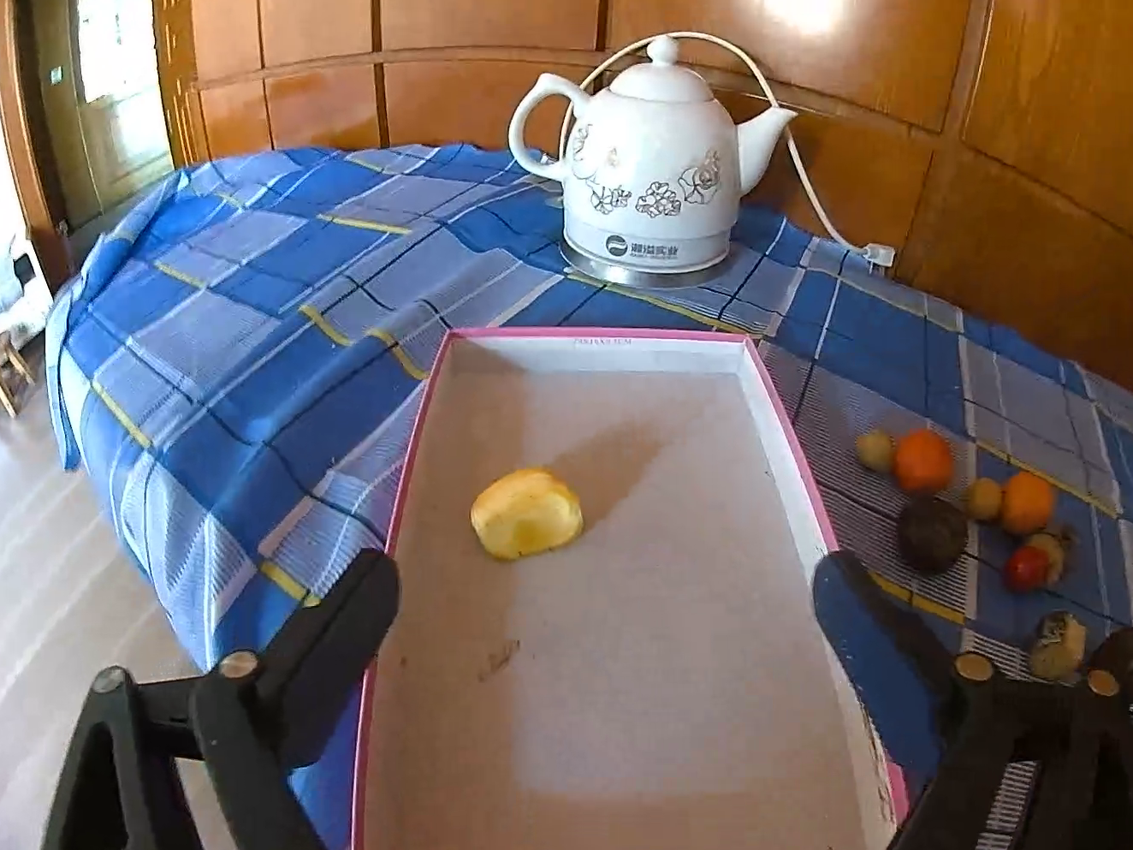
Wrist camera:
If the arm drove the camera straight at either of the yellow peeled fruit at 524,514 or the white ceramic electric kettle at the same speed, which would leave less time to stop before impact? The yellow peeled fruit
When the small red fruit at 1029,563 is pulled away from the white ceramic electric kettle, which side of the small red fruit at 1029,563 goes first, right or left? Right
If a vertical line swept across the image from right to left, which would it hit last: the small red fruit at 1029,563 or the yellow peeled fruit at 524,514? The yellow peeled fruit
